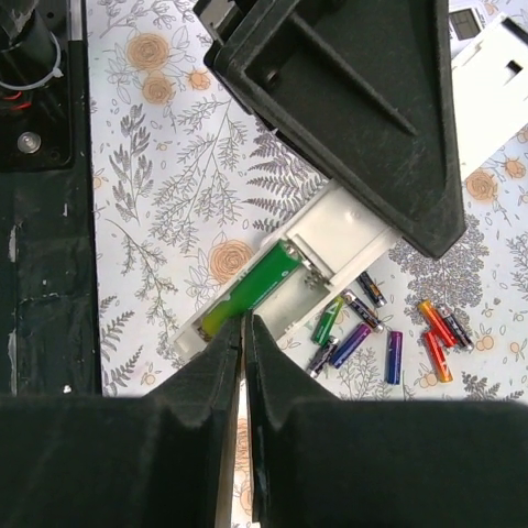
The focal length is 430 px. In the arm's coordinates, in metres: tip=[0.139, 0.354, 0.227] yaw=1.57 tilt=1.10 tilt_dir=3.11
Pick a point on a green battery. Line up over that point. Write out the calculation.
Green battery: pixel (282, 261)
Spot straight below the gripper: (231, 349)
Offset right in the picture ≈ 0.012 m
Offset up in the picture ≈ 0.019 m
Picture right, in the arm's axes = (cos(yaw), sin(yaw)) = (cos(1.57), sin(1.57)) = (0.001, 1.000)
Picture up, in the arm's axes = (-sin(yaw), cos(yaw)) = (-1.000, 0.001)
Move = offset right × picture right + offset up × picture up = 0.012 × (0.001, 1.000) + 0.019 × (-1.000, 0.001) = (-0.019, 0.012) m
New position = tip + move = (0.139, 0.354) + (-0.019, 0.012) = (0.120, 0.366) m
Length of the move = √((-0.019)² + 0.012²) = 0.022 m
Lined up before the move (within 0.02 m)? 0.022 ≥ 0.02, so no
